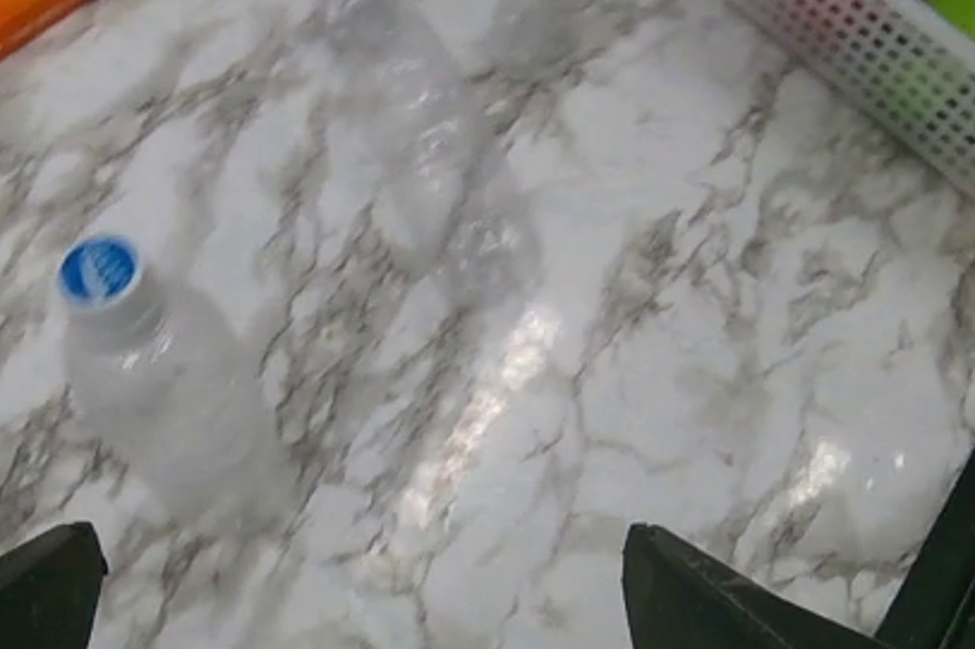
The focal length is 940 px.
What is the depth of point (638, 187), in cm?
55.8
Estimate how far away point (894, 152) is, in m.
0.573
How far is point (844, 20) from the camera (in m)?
0.529
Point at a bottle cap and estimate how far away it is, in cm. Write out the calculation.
Location: (111, 295)
Edges: (86, 239), (127, 331)
Apparent size = √((127 - 86)² + (331 - 239)²) = 101 px
True size ≈ 3.2 cm
Distance from the camera = focal length · true size / apparent size = 940 · 3.2 / 101 = 29.8 cm
